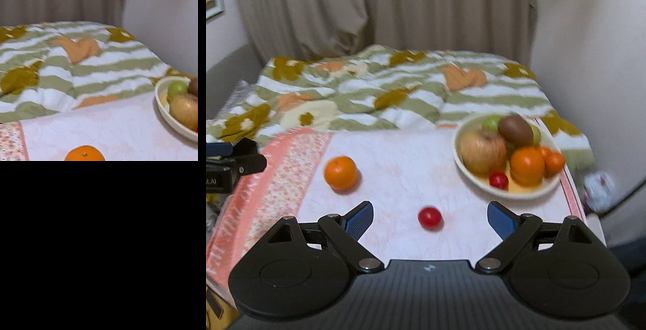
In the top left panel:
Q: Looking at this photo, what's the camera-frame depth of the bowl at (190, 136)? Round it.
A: ~14 inches.
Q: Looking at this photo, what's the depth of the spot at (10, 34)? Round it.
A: ~44 inches.
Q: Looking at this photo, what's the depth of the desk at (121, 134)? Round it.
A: ~14 inches.
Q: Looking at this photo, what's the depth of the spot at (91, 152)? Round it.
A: ~11 inches.
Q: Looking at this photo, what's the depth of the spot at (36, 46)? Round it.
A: ~39 inches.
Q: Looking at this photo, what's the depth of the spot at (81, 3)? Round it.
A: ~59 inches.
